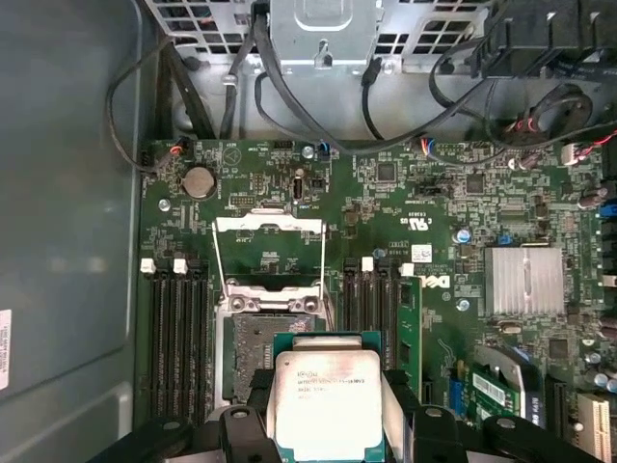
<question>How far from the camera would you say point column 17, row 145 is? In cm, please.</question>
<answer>14.9</answer>
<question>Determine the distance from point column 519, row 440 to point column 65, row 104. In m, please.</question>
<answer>0.219</answer>
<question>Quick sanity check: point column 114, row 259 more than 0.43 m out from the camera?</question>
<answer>No</answer>
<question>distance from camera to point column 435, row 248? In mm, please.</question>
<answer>248</answer>
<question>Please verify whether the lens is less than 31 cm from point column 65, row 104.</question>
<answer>Yes</answer>
